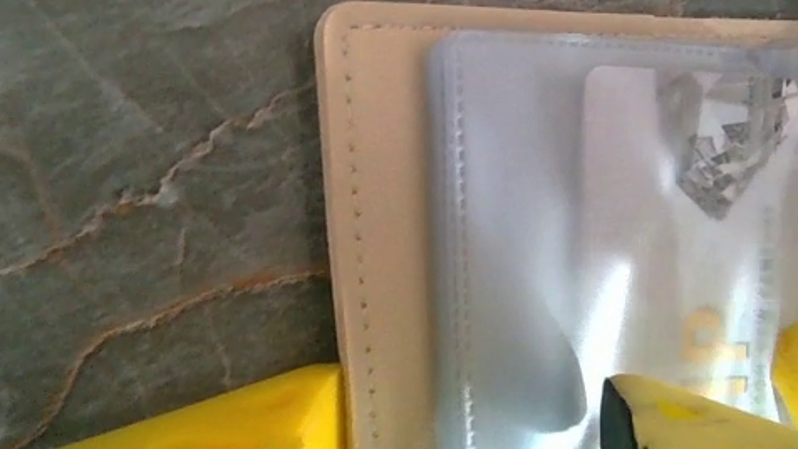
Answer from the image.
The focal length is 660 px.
Aligning the claw with the beige wallet in the gripper's own frame takes 1.5 cm to the left and 4.8 cm up.
The scene depth at the beige wallet is 9.1 cm.
